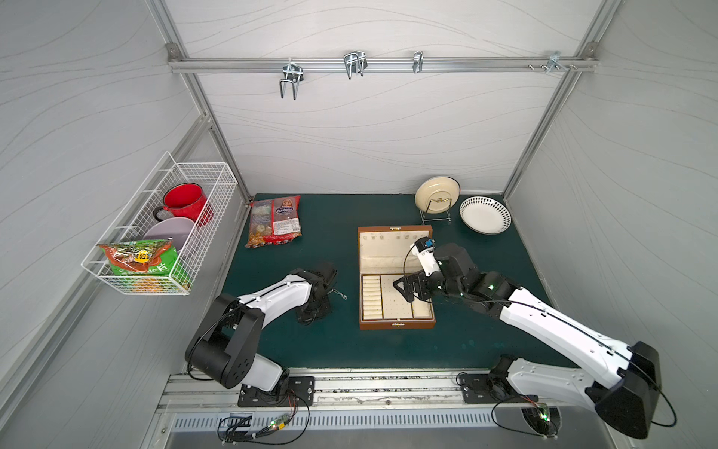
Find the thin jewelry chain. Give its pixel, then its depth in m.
(345, 297), 0.931 m
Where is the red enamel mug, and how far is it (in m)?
(187, 199), 0.666 m
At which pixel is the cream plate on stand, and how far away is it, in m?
(436, 195), 1.030 m
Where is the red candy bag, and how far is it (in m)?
(274, 220), 1.083 m
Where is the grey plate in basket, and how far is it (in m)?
(181, 226), 0.647 m
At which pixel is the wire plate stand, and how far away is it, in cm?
(447, 219), 112.3 cm
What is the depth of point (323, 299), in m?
0.825
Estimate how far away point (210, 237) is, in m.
0.681
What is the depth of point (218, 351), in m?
0.441
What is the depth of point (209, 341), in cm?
44.7
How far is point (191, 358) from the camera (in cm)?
44.6
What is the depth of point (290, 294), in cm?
57.2
